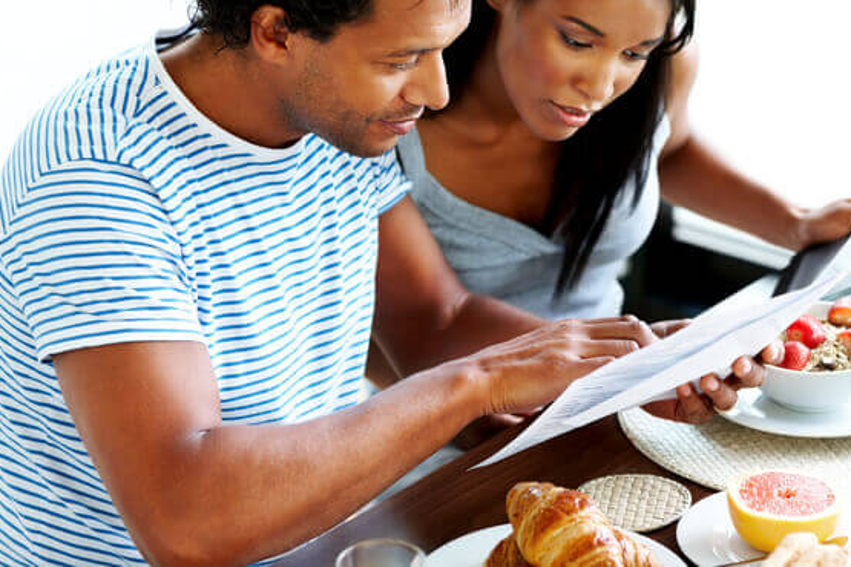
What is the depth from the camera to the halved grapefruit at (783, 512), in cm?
110.0
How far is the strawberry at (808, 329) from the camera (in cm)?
137.1
